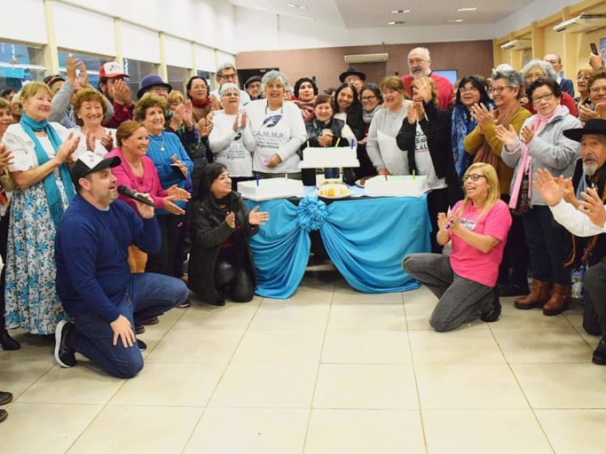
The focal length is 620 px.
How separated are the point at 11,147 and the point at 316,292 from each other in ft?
7.22

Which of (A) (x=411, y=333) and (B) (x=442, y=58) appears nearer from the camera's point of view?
(A) (x=411, y=333)

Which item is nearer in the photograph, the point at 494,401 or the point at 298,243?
the point at 494,401

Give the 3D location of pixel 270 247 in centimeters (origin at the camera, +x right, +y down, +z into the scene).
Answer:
(-24, 15, 444)

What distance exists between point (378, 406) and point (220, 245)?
6.10ft

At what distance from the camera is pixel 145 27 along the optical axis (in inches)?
402

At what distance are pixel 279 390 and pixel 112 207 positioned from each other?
1302 millimetres

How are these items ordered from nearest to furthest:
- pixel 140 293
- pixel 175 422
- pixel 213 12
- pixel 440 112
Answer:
pixel 175 422 < pixel 140 293 < pixel 440 112 < pixel 213 12

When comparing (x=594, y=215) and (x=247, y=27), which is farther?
(x=247, y=27)

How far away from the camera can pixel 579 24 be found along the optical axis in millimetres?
9396

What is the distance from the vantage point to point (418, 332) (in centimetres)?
360

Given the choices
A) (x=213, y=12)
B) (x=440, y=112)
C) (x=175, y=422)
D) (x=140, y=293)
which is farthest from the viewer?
(x=213, y=12)

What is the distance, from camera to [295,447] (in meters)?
2.43

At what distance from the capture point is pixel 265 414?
2.70 meters

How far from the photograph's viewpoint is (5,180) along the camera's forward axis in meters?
3.33

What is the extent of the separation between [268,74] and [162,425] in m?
3.00

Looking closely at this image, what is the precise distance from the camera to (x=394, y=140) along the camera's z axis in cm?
456

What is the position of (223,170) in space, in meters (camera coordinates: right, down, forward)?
(-0.54, -0.38, 4.20)

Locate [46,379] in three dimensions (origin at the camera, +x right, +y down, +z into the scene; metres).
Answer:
(-1.31, 0.78, 3.16)

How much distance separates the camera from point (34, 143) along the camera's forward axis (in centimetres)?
337

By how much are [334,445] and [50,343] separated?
204 cm

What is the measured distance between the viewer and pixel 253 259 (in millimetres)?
4389

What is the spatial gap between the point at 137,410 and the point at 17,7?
553 centimetres
